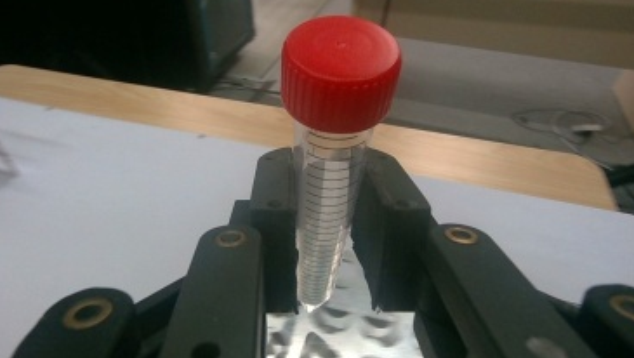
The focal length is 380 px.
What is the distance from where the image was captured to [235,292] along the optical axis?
5.8cm

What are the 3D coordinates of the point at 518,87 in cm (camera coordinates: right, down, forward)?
(94.2, -42.8, 182.3)

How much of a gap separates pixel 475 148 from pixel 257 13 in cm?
234.1

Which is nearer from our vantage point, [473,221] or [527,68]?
[473,221]

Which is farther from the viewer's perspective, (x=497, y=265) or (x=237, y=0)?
(x=237, y=0)

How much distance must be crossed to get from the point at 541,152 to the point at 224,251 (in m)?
0.433

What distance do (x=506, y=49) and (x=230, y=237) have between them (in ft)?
4.905

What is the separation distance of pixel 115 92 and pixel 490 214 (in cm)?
46.7

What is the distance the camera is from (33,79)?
20.11 inches

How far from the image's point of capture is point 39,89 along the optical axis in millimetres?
491

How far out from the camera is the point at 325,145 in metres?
0.070

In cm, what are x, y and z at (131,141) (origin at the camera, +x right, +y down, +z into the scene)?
(-19.3, -3.9, 38.2)

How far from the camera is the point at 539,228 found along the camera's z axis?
0.312 m

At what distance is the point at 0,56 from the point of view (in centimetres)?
104.6

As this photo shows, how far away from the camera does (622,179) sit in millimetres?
1194

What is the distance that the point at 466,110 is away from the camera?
166.5 cm

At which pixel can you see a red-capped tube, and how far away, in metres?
[332, 150], 0.071 metres

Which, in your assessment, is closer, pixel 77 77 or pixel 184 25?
pixel 77 77
